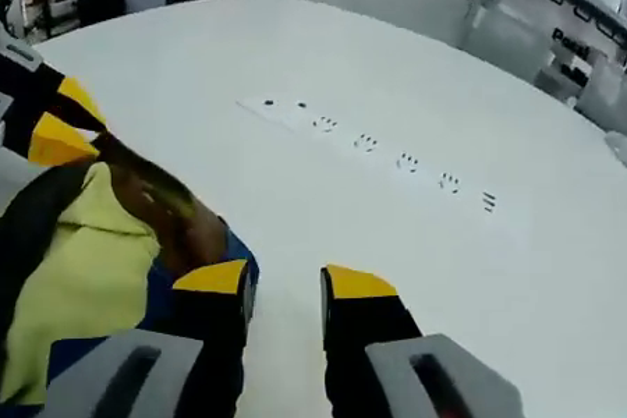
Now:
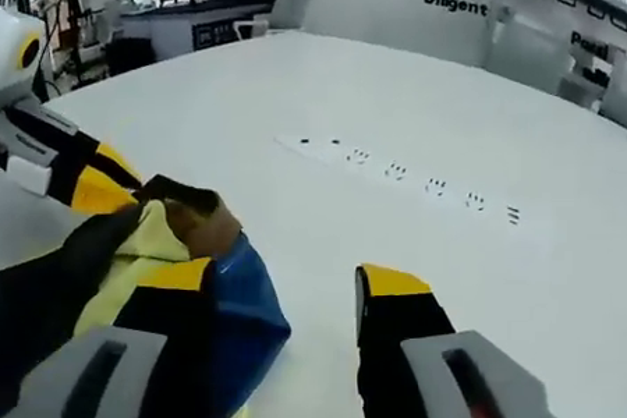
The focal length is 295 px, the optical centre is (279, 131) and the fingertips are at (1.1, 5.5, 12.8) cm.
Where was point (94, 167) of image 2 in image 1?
[52, 114]
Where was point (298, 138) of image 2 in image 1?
[263, 99]
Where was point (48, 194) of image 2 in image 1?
[3, 146]
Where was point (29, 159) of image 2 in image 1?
out of view
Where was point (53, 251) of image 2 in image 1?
out of view
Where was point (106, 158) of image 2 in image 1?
[67, 98]
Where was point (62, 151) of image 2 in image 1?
[17, 97]
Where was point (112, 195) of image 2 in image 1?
[67, 147]
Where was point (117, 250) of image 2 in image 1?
[59, 217]
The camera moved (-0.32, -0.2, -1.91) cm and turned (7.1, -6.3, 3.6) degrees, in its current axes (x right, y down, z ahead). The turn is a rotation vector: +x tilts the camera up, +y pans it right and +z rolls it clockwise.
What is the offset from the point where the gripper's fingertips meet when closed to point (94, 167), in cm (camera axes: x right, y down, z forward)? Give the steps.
In image 1: (52, 114)
Lens distortion: too large to triangulate
Estimated depth: about 18.4 cm
Right of the camera: about -13.6 cm
Down from the camera: about 2.6 cm
Offset = (right, down, depth) - fingertips = (-13.6, 2.6, 18.4) - (1.1, 5.5, 12.8) = (-14.7, -2.9, 5.6) cm
If I closed now, would that point be between the fingertips? no
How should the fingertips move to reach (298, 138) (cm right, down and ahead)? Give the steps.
In image 1: (263, 99)
Lens distortion: small
Without the rotation = (263, 99) rotated by (-7.1, 6.3, -3.6) degrees = (295, 136)
Disparity in x = 295 - 298 = -3 px, too small to triangulate
Estimated depth: about 32.1 cm
Right of the camera = (x - centre x) * depth / focal length = (298 - 279) * 32.1 / 295 = 2.1 cm
Down from the camera = (y - centre y) * depth / focal length = (138 - 131) * 32.1 / 295 = 0.8 cm
Offset = (right, down, depth) - fingertips = (2.1, 0.8, 32.1) - (1.1, 5.5, 12.8) = (1.0, -4.7, 19.3) cm
If I closed now, would that point be between the fingertips? no
